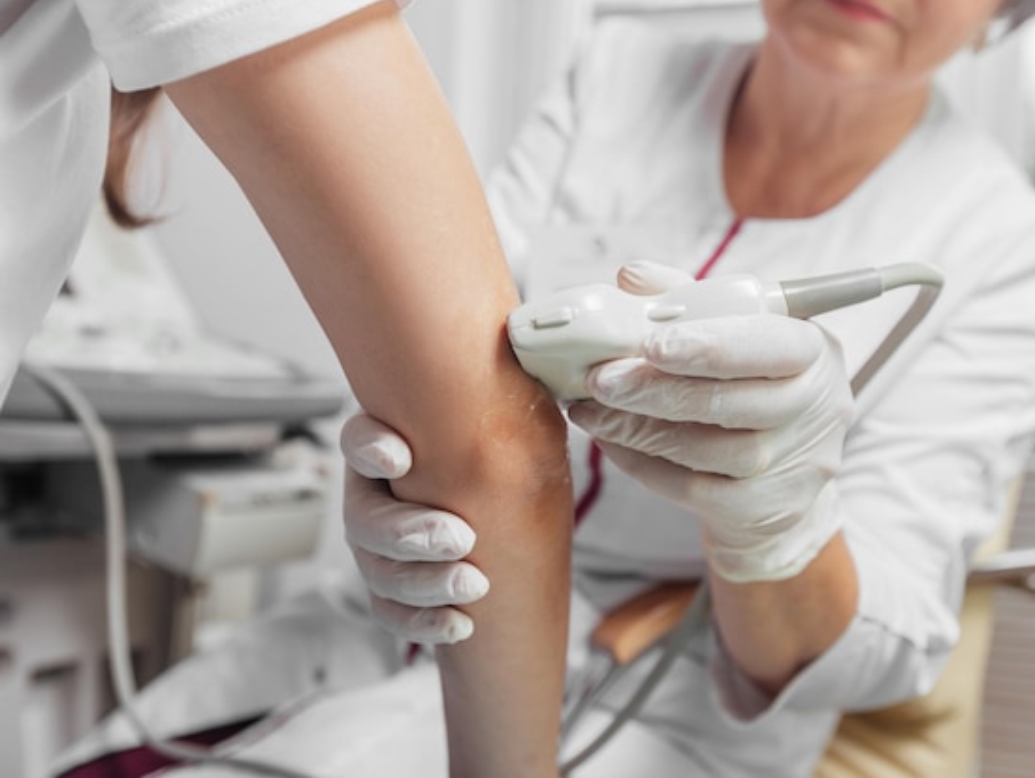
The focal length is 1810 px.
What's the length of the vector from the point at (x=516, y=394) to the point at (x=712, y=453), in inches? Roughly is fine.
4 inches
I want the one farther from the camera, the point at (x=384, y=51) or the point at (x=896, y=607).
The point at (x=896, y=607)
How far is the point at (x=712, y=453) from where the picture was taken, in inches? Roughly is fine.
36 inches
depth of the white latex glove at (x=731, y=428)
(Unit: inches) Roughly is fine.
36 inches
